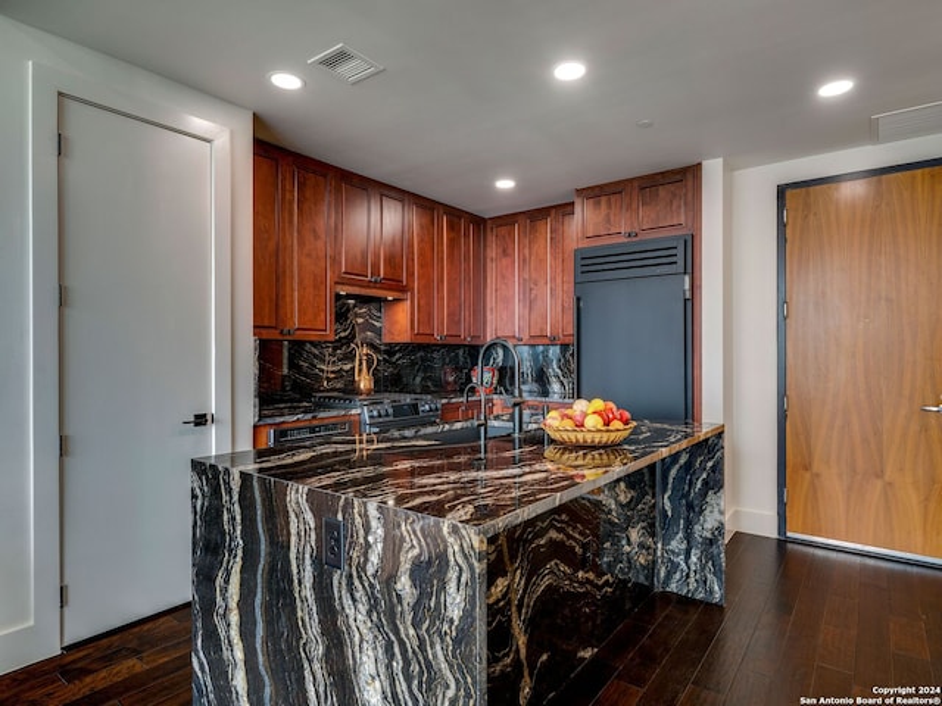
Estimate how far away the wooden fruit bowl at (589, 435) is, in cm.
194.8
